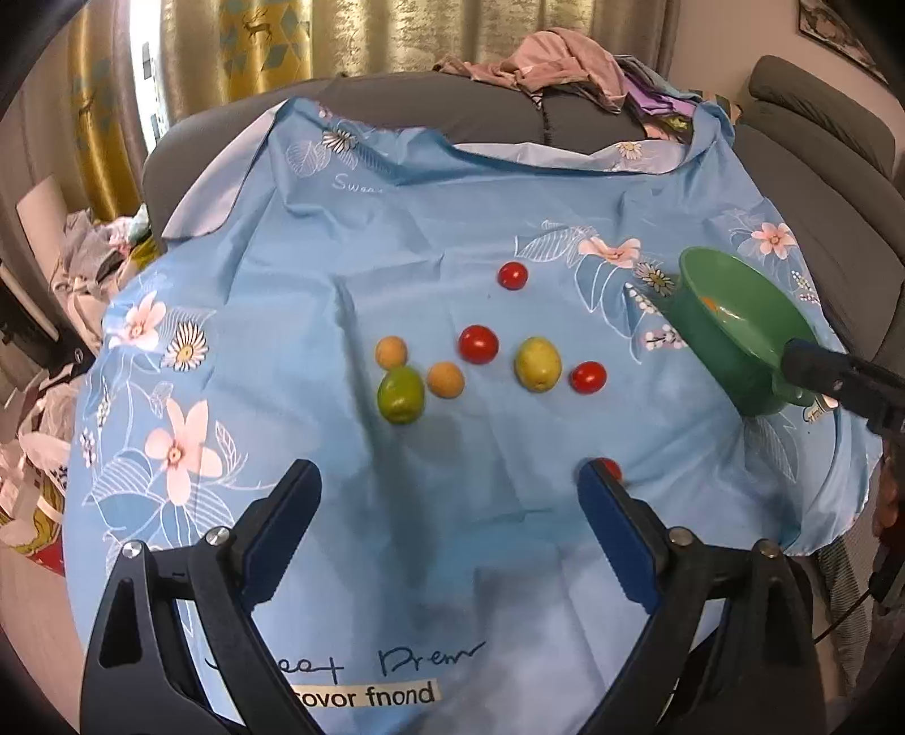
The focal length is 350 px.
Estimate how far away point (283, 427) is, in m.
0.224
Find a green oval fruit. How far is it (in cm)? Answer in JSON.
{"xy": [400, 394], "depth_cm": 22.8}
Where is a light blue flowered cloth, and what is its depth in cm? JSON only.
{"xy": [451, 593], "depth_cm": 14.5}
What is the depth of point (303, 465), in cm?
10.0
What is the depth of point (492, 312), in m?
0.323
